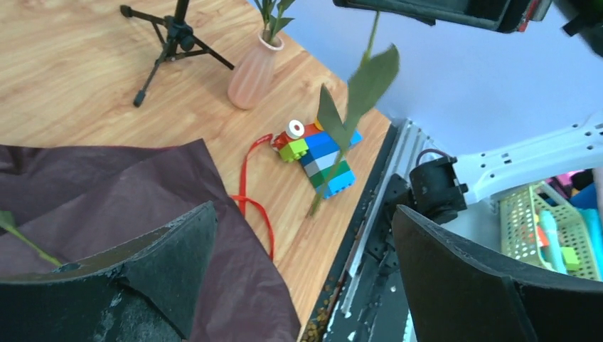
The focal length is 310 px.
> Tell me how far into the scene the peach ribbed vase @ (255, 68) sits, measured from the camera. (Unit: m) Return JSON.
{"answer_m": 0.441}
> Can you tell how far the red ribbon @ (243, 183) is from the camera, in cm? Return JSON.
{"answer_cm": 44.0}
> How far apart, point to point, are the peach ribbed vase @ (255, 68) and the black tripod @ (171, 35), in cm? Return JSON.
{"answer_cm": 12.1}
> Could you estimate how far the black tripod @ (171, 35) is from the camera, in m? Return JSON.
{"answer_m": 0.421}
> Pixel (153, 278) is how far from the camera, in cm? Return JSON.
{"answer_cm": 8.7}
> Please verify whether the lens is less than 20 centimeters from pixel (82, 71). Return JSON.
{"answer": false}
